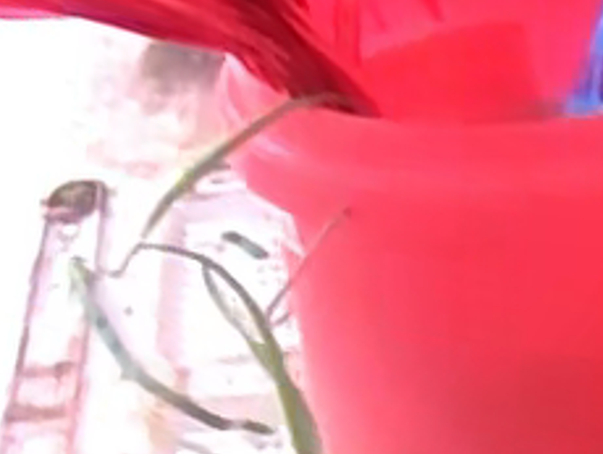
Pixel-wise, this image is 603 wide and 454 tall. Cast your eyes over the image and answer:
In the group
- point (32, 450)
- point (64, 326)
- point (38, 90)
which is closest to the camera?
point (32, 450)

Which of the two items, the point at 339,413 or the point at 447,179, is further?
the point at 339,413

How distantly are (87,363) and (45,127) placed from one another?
1030mm

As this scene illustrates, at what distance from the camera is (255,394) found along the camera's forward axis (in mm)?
661

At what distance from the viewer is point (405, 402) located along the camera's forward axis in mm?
528

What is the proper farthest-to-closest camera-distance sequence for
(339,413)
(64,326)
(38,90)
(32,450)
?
(38,90), (64,326), (32,450), (339,413)

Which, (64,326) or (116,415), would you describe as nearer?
(116,415)

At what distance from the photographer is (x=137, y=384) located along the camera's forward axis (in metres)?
0.673

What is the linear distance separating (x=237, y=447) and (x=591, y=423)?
19.1 cm

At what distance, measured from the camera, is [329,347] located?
1.741ft

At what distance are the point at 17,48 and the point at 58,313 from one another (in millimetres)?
1083

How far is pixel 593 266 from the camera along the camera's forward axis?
0.467 m

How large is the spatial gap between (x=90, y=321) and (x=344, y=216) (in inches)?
10.99

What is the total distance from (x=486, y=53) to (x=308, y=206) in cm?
18.7

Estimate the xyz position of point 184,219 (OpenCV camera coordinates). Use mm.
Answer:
(-63, -4, 788)

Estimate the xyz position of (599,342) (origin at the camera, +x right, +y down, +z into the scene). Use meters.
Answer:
(0.099, 0.038, 0.485)

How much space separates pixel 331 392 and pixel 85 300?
0.724 feet

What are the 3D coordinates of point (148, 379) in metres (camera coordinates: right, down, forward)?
(-0.070, 0.070, 0.675)

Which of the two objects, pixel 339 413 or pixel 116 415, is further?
pixel 116 415

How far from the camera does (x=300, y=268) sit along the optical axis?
1.671 ft

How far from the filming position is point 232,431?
0.649 meters

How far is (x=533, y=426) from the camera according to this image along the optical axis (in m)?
0.510

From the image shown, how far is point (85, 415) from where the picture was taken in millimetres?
654
